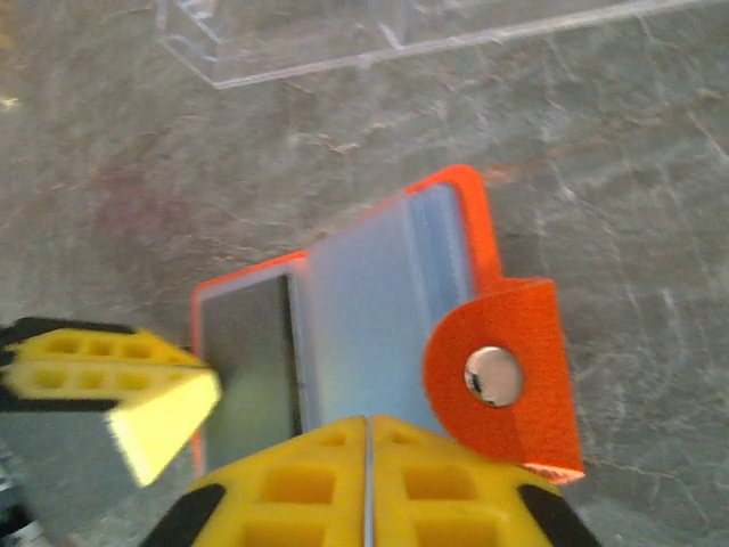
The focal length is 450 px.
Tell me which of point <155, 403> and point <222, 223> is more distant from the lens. Point <222, 223>
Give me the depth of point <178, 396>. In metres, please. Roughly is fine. 0.15 m
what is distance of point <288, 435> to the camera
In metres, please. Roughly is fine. 0.15 m
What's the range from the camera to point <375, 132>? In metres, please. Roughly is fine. 0.16 m
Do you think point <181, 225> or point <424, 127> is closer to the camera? Point <424, 127>
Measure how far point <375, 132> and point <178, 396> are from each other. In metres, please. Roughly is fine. 0.12 m
